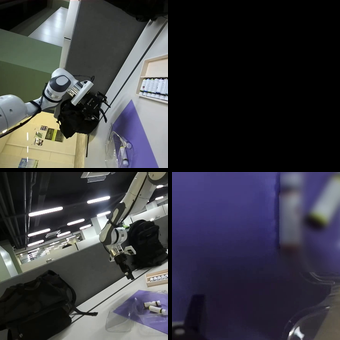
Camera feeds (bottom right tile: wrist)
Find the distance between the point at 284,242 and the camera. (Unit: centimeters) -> Its depth is about 31.9 centimeters.
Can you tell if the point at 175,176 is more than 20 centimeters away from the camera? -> yes
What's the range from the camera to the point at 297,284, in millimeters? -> The depth is 336 millimeters.
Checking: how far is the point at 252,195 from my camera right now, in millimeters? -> Depth: 294 millimeters.
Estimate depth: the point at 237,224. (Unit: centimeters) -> The depth is 28.7 centimeters.
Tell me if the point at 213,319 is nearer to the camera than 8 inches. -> no
